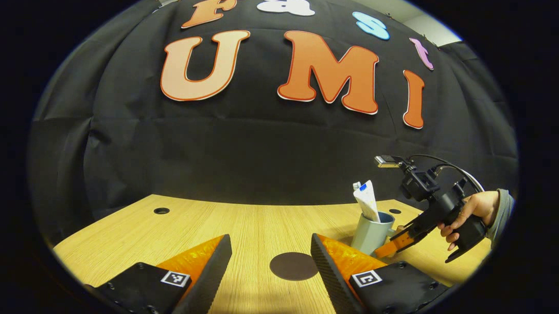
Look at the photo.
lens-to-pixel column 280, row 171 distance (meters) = 0.544
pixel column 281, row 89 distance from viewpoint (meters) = 0.481
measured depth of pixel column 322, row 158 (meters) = 0.551
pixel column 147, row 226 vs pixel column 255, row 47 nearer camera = pixel column 147, row 226
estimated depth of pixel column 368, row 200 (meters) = 0.248
